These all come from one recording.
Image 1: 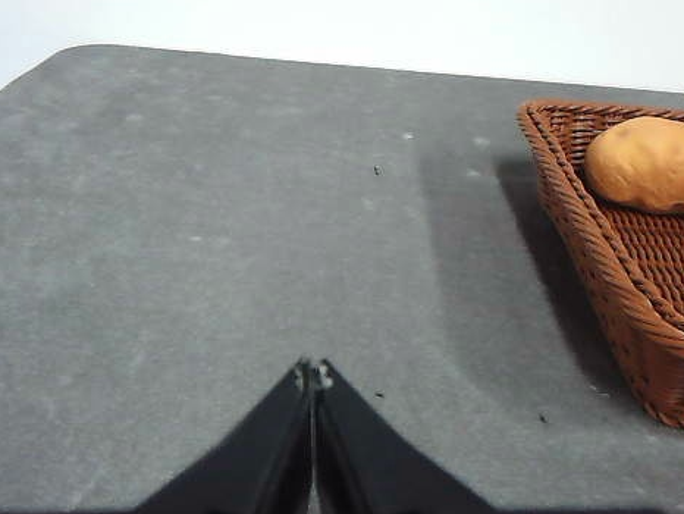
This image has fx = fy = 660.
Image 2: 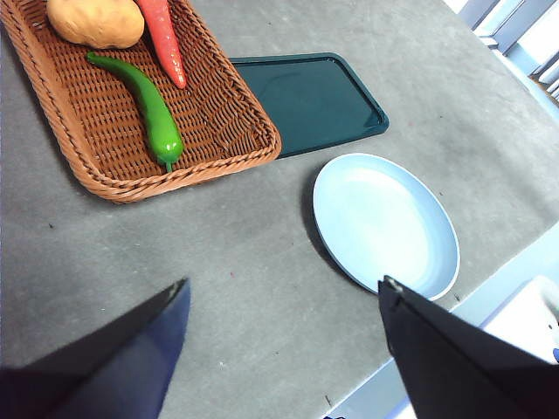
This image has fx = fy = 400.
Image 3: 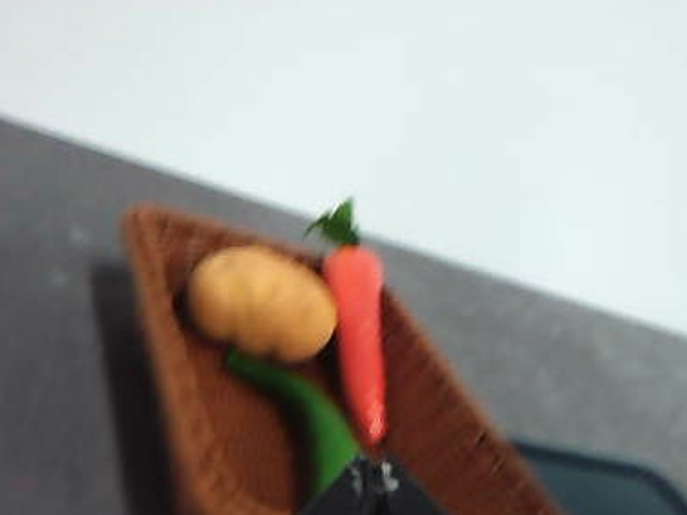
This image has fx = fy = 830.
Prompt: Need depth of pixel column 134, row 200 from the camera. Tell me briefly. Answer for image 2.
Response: Looks like 34.8 centimetres.

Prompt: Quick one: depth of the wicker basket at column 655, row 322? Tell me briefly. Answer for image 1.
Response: About 26.2 centimetres.

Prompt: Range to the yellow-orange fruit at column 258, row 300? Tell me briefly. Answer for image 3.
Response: Close to 48.2 centimetres.

